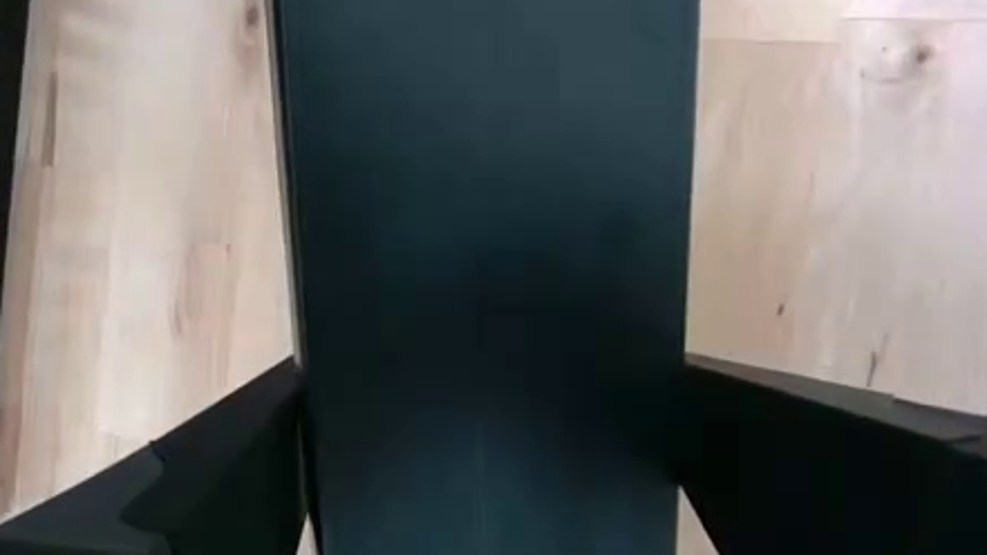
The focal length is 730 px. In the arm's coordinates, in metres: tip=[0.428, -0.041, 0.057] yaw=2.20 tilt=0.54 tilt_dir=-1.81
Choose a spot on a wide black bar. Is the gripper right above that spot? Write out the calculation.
Wide black bar: pixel (482, 233)
Going straight down, the gripper lands at: (489, 380)
Gap right in the image ~ 0.006 m
Gap up in the image ~ 0.019 m
Image right, in the arm's axes = (cos(yaw), sin(yaw)) = (cos(2.20), sin(2.20)) = (-0.589, 0.808)
Image up, in the arm's axes = (-sin(yaw), cos(yaw)) = (-0.808, -0.589)
Move = gap right * image right + gap up * image up = 0.006 * (-0.589, 0.808) + 0.019 * (-0.808, -0.589) = (-0.019, -0.006) m
Target = tip + move = (0.428, -0.041) + (-0.019, -0.006) = (0.409, -0.047) m
Distance to move = sqrt((-0.019)**2 + (-0.006)**2) = 0.01992 m
Lined up (within 0.02 m)? 0.01992 < 0.02, so yes
